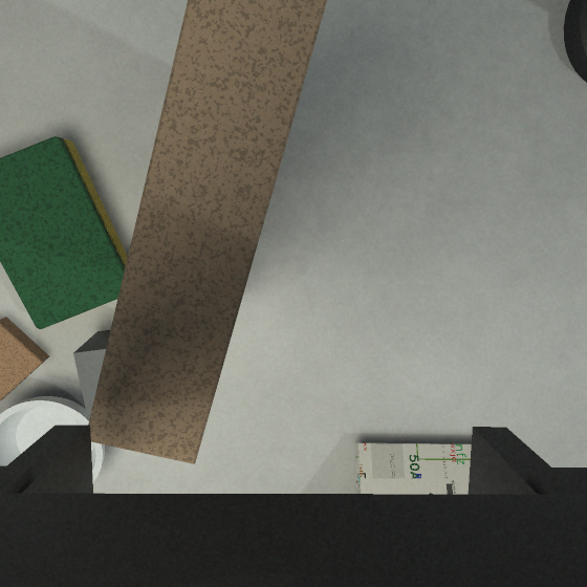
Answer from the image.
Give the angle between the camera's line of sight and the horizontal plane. 77°
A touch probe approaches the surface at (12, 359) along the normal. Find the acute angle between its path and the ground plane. 90°
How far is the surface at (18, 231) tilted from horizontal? 0°
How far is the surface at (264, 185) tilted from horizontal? 1°
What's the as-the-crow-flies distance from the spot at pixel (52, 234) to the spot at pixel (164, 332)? 22.1 centimeters
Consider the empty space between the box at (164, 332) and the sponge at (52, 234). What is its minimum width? 3.3 centimeters
